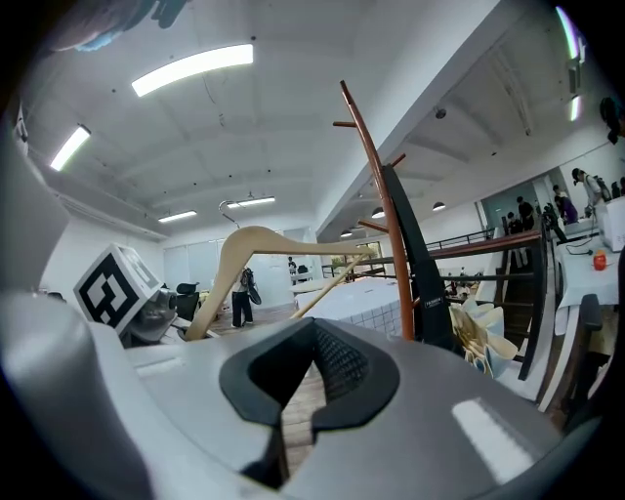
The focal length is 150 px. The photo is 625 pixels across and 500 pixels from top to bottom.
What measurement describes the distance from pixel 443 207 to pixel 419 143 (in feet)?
8.388

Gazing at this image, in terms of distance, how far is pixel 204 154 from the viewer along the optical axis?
233.1cm

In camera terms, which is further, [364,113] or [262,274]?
[262,274]

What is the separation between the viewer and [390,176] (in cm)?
34.4

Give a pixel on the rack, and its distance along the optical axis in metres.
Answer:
(385,196), 0.351 metres

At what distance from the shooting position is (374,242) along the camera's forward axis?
6475 mm

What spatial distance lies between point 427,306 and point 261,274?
430.5 cm

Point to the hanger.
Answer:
(257, 245)

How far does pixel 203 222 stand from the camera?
4.300m

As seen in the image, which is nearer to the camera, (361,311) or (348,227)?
(361,311)

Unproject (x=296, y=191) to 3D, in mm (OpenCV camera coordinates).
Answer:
(-564, -1731, 4405)

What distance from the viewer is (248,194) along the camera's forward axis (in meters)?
4.090

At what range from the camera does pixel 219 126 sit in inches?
72.78

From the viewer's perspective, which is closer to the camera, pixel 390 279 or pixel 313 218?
pixel 390 279

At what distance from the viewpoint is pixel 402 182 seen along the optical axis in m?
4.120

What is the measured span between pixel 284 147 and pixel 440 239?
5669 mm

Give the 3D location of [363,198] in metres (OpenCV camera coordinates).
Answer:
(1.627, -1.609, 4.599)

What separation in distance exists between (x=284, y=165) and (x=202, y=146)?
1.854 m

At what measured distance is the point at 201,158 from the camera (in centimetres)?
239.3
